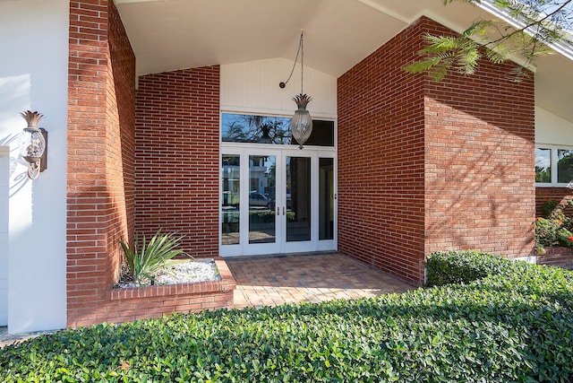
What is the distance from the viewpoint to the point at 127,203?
5273mm

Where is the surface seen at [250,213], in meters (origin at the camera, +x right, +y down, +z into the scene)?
(-0.83, 0.49, 7.29)

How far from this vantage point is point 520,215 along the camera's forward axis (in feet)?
18.6

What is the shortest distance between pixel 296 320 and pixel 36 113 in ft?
11.2

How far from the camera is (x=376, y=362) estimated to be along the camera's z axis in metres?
1.83

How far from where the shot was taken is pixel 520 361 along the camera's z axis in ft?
7.04

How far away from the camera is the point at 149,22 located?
15.1 feet

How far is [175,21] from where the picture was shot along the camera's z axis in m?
4.64

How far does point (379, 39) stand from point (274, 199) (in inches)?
154

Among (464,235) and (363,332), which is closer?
(363,332)

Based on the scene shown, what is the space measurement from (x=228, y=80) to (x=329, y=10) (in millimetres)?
2675

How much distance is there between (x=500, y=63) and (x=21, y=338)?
7.80m

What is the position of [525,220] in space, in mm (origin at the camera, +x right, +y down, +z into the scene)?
(4292, 513, 5730)

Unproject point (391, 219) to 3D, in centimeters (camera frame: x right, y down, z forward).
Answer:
(192, 51, 584)

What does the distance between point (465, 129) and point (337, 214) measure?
135 inches

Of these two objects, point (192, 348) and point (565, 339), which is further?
point (565, 339)

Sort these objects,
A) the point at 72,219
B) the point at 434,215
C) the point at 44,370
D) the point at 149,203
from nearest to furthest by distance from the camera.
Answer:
the point at 44,370 < the point at 72,219 < the point at 434,215 < the point at 149,203

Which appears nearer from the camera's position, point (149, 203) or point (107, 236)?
point (107, 236)

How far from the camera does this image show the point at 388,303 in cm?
259

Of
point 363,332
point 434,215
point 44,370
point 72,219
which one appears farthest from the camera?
point 434,215

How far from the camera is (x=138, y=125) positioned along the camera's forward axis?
6.34m

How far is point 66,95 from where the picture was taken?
361 centimetres

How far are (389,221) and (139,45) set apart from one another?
206 inches
